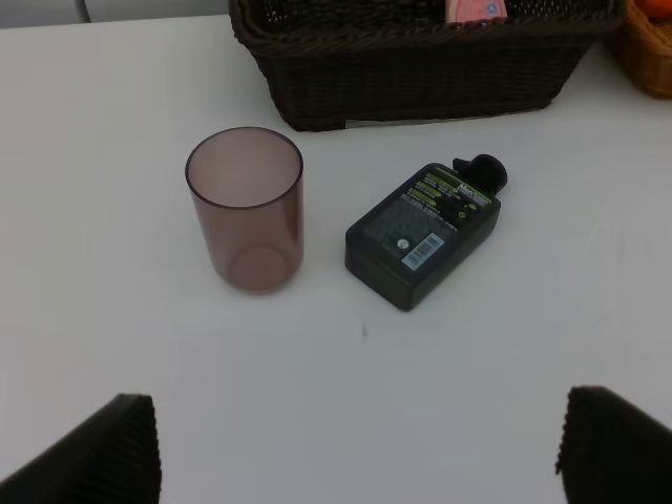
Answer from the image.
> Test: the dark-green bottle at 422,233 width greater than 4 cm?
Yes
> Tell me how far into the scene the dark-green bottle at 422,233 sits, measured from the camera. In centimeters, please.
Depth: 43.2 cm.
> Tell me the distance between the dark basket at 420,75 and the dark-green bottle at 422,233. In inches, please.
Looks like 5.6 in.
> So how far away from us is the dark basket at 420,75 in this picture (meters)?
That's 0.499 m.
